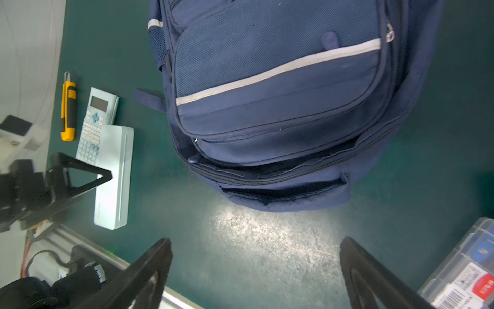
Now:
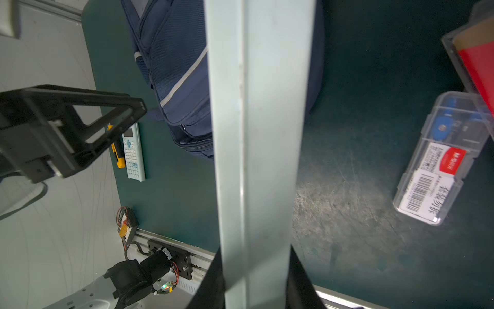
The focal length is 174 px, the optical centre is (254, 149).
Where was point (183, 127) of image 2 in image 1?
[194, 139]
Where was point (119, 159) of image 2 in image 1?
[67, 129]
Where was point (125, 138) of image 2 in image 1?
[92, 109]
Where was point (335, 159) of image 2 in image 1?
[362, 237]
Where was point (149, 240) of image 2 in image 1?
[75, 246]
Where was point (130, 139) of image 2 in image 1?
[100, 113]
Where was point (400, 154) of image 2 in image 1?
[431, 257]
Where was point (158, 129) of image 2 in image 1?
[144, 116]
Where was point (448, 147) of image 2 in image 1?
[485, 273]
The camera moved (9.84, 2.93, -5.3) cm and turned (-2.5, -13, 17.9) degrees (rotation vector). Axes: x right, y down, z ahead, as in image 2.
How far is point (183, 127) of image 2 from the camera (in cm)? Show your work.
Match in image 1: (194, 139)
Lens distortion: small
Corrected for the turn = (194, 139) rotated by (2.5, 13, -17.9) degrees = (234, 144)
Shift in x = 234 − 183 = 51 px
Pixels from centre = 234 − 254 = -20 px
Depth = (focal length × move right − pixels from centre × move ahead) / shift = (174 × 9.84 − (-20) × (-5.3)) / 51 = (1712.16 − 106) / 51 = 1606.16 / 51 = 31.5 cm
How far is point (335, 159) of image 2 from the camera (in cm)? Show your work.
Match in image 1: (362, 237)
Lens distortion: small, but non-square pixels can throw off triangulation
Depth by eye ≈ 24.0 cm
